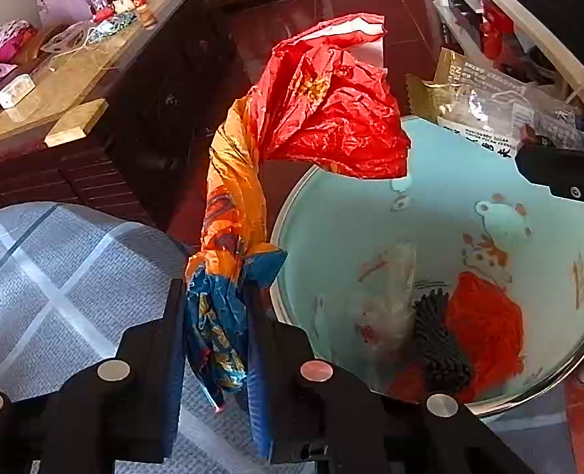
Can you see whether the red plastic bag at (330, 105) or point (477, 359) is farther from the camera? Point (477, 359)
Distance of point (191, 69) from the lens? 144 cm
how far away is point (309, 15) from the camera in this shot 205 cm
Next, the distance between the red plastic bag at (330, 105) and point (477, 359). 28 cm
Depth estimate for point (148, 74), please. 114 cm
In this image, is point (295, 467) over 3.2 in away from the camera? Yes
